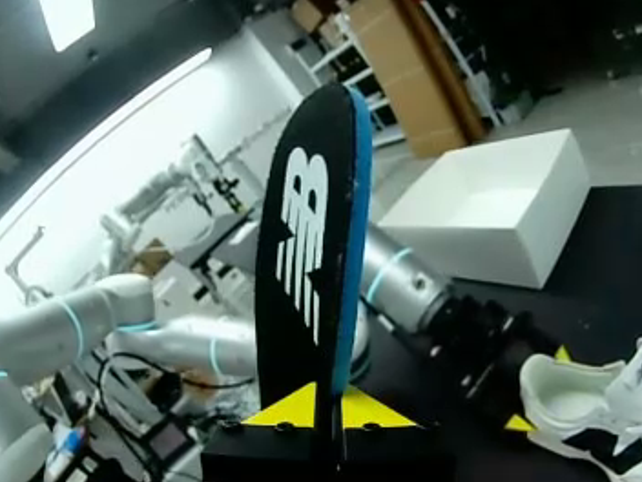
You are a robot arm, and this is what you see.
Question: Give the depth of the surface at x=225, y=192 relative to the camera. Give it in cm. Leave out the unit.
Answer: 169.8

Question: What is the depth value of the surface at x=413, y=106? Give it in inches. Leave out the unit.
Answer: 141.0

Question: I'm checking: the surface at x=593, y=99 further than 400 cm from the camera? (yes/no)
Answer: No.

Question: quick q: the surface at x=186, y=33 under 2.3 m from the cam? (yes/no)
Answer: No.

